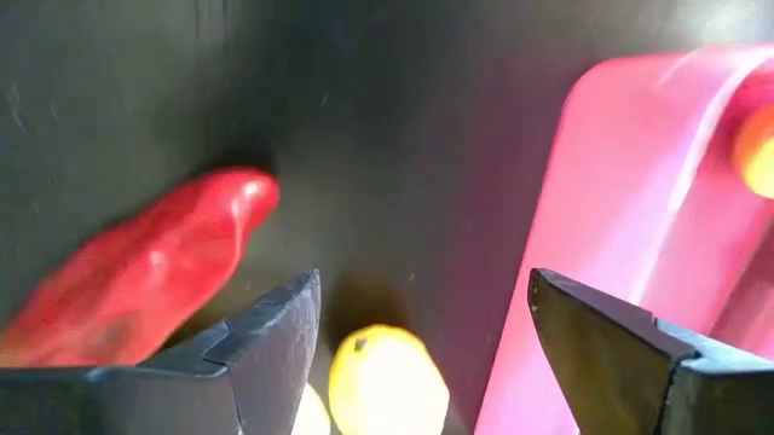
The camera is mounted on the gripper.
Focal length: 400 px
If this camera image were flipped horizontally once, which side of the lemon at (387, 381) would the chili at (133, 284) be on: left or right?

right

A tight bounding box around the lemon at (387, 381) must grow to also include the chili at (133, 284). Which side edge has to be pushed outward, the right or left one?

left

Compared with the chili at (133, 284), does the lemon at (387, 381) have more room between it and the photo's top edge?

yes

